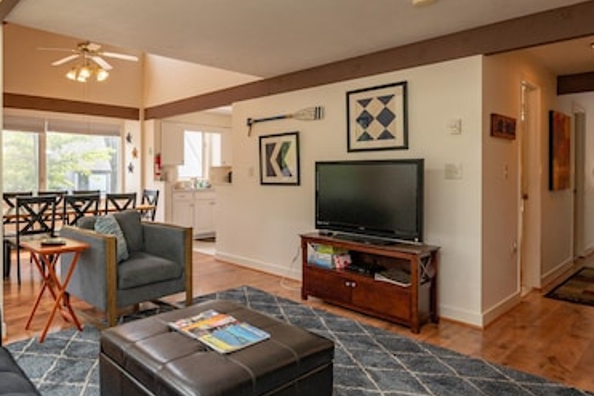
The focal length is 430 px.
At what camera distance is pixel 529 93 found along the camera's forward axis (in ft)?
16.0

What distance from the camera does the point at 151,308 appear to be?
3766mm

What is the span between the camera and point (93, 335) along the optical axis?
296 cm

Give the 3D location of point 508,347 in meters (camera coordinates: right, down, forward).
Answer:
(1.43, 1.05, 3.44)

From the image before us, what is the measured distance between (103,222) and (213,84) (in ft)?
9.45

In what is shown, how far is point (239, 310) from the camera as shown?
2392 mm

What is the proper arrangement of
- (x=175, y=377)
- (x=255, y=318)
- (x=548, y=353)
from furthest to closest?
(x=548, y=353), (x=255, y=318), (x=175, y=377)

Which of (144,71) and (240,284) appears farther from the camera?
(144,71)

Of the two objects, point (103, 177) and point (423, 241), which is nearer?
point (423, 241)

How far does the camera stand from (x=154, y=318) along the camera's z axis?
2161 mm

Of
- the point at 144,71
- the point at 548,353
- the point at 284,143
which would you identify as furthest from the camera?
the point at 144,71

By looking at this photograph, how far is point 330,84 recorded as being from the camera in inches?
178

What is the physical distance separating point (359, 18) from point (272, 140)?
2.04m

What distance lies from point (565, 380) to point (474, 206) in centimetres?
131

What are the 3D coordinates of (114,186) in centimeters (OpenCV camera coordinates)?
(-318, -19, 687)

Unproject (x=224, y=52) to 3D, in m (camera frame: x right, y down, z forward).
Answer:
(-0.71, -1.38, 3.90)

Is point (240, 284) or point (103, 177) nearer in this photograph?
point (240, 284)

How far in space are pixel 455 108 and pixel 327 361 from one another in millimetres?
2531

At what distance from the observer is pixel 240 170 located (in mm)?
5448

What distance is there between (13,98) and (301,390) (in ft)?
18.1

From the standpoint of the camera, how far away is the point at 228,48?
3806 millimetres

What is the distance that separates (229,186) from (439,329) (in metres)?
3.07

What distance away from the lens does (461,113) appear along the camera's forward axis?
377 cm
